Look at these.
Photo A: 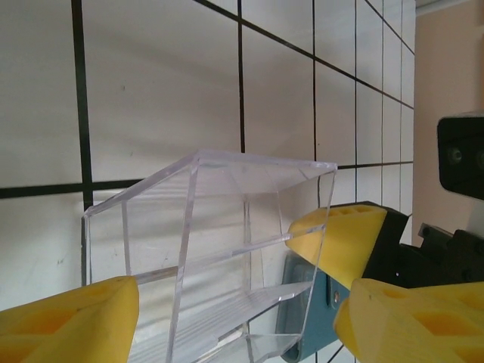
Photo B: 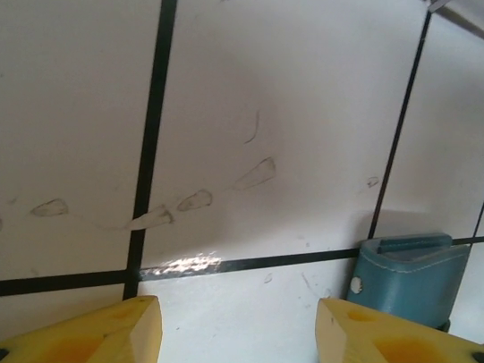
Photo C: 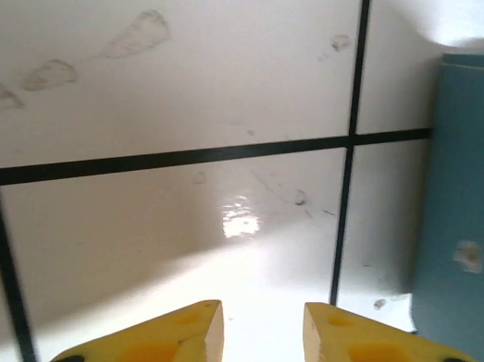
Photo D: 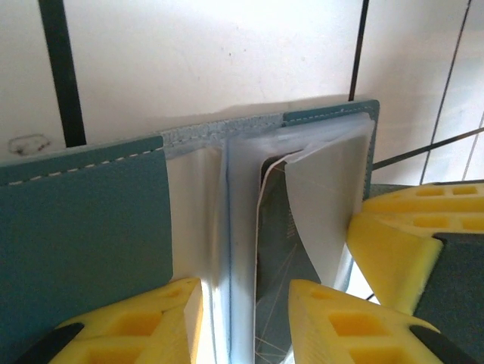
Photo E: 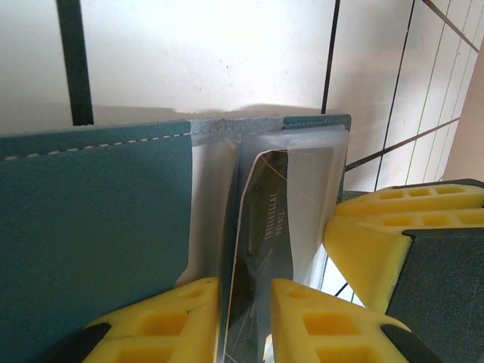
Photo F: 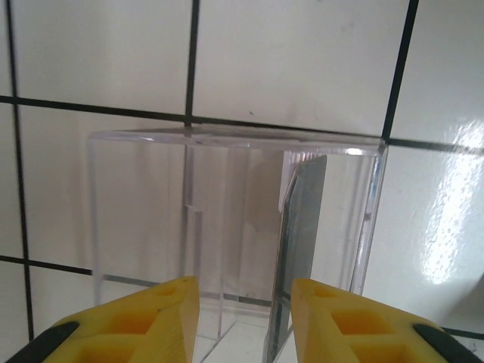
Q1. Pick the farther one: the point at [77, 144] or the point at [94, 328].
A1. The point at [77, 144] is further.

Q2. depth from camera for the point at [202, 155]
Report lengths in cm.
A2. About 16.0 cm from the camera.

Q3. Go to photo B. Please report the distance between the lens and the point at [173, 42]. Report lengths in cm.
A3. Roughly 8.3 cm.

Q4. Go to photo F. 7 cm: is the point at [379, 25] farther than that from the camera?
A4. Yes

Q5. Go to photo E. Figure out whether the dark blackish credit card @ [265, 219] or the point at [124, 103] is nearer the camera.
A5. The point at [124, 103] is closest.

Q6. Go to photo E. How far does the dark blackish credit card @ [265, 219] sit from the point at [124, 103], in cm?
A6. Straight line: 5.1 cm.

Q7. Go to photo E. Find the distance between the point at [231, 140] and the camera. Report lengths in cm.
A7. About 8.9 cm from the camera.

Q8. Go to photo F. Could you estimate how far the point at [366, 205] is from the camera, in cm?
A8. Approximately 15.5 cm.

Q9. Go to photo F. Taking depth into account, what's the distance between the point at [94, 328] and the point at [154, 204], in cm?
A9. Around 11.0 cm.

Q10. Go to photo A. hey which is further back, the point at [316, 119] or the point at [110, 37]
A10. The point at [316, 119] is further.

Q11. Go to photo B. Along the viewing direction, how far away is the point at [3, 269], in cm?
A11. The camera is 7.5 cm from the point at [3, 269].

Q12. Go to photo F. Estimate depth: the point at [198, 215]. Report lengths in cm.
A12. It's roughly 16.7 cm from the lens.

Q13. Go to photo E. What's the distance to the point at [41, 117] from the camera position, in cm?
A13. Around 5.2 cm.

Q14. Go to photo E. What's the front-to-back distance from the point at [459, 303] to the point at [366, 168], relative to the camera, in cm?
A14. Around 9.7 cm, I think.

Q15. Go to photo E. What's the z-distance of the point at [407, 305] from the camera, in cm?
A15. Around 10.3 cm.

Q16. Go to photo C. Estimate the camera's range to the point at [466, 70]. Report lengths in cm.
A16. Estimated at 11.4 cm.

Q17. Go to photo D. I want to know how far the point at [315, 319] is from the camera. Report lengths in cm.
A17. It's roughly 6.5 cm from the lens.

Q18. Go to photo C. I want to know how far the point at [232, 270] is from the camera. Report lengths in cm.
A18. The depth is 11.5 cm.

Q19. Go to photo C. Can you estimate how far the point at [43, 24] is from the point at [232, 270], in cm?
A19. Around 8.1 cm, point to point.

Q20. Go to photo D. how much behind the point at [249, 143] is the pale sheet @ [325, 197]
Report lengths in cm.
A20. 2.1 cm behind.

